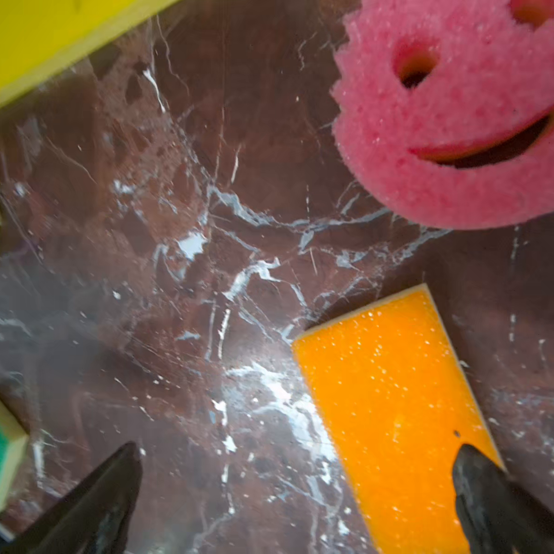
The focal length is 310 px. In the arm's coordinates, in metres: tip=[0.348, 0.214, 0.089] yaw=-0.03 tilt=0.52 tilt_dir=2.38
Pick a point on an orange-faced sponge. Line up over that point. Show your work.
Orange-faced sponge: at (394, 407)
Spot straight below the gripper: (341, 373)
Gap right in the picture ≈ 0.024 m
Gap up in the picture ≈ -0.013 m
Picture right, in the arm's axes = (cos(yaw), sin(yaw)) = (cos(-0.03), sin(-0.03)) = (1.000, -0.030)
Picture up, in the arm's axes = (-sin(yaw), cos(yaw)) = (0.030, 1.000)
Move = gap right * picture right + gap up * picture up = 0.024 * (1.000, -0.030) + (-0.013) * (0.030, 1.000) = (0.024, -0.014) m
Goal = tip + move = (0.348, 0.214) + (0.024, -0.014) = (0.372, 0.200) m
Length of the move = sqrt(0.024^2 + (-0.014)^2) = 0.028 m
Lined up before the move (within 0.02 m)? 0.028 >= 0.02, so no
